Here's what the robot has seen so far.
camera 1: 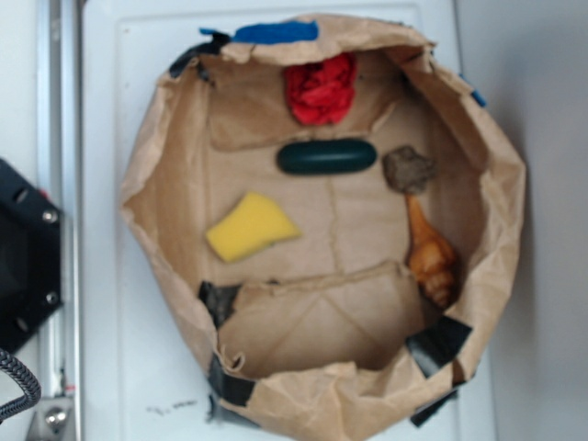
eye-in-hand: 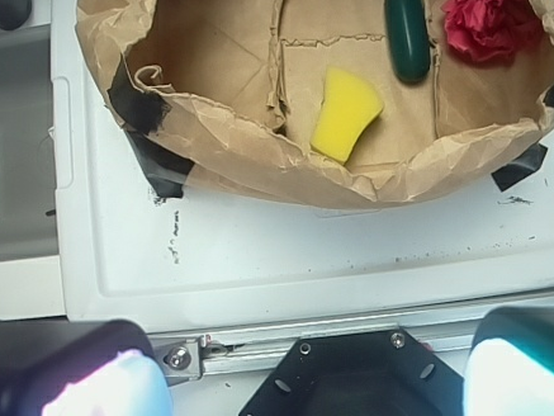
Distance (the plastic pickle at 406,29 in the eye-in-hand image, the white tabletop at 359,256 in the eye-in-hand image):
15.5 centimeters
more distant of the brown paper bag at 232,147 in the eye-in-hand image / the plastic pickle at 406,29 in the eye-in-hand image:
the plastic pickle
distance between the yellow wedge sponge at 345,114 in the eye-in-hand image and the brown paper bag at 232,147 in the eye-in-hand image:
11.6 centimeters
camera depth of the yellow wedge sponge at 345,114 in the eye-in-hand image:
26.0 centimeters
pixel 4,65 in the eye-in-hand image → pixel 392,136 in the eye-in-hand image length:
33.7 centimeters
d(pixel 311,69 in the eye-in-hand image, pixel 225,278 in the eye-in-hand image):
15.7 centimeters
